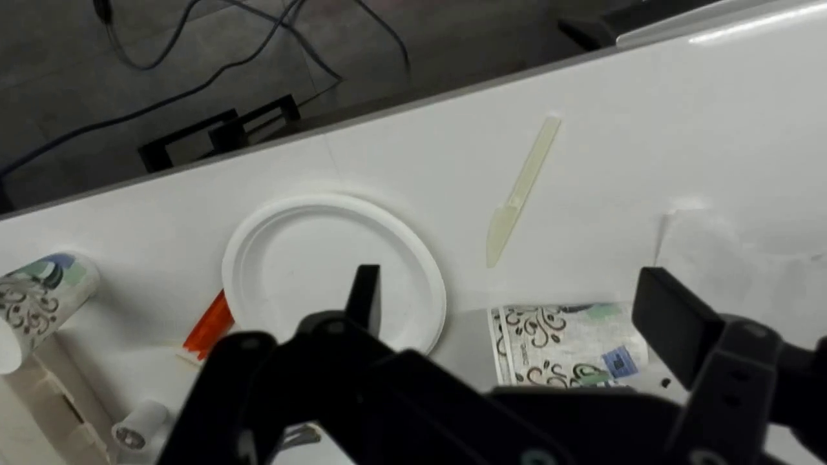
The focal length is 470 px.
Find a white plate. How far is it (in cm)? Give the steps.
Pixel: (302, 243)
Endpoints: (223, 262), (441, 278)
Span in the image = sqrt((441 - 223)^2 + (278 - 262)^2) = 219 px
Real span ≈ 21.7 cm
Distance = focal length * real span / span in the image = 470 * 21.7 / 219 = 46.6 cm
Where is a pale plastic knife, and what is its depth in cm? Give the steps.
Pixel: (506, 214)
Endpoints: (486, 258), (551, 116)
Span in the image = sqrt((551 - 486)^2 + (258 - 116)^2) = 156 px
Real span ≈ 13.9 cm
Distance = focal length * real span / span in the image = 470 * 13.9 / 156 = 41.9 cm
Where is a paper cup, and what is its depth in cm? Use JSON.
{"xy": [47, 288], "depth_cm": 46.2}
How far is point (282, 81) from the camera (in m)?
1.275
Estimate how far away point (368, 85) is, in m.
1.245
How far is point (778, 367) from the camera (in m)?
0.106
